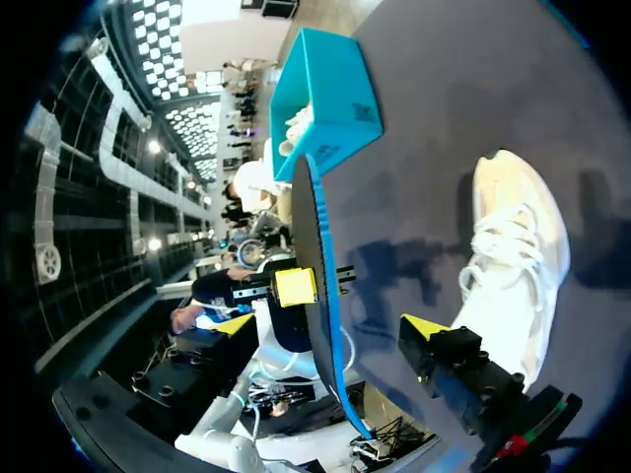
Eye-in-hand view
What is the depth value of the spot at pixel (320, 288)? The depth is 10.7 cm.
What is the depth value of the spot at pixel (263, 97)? The depth is 490.2 cm.
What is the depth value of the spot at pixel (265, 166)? The depth is 172.2 cm.
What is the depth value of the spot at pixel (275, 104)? The depth is 59.1 cm.
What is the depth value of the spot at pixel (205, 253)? The depth is 678.9 cm.
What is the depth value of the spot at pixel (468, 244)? The depth is 23.2 cm.
